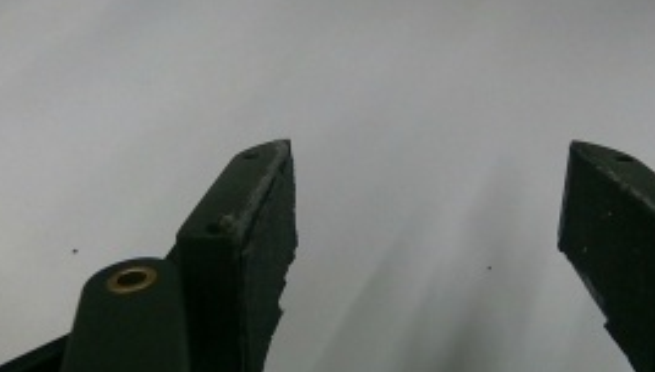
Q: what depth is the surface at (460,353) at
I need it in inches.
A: 5.1 inches
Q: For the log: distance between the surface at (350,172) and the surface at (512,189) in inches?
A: 1.9 inches
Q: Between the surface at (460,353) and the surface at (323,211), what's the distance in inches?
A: 2.1 inches
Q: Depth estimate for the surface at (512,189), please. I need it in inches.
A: 5.9 inches
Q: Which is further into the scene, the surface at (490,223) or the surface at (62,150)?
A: The surface at (62,150)
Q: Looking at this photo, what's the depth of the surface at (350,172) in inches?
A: 6.2 inches
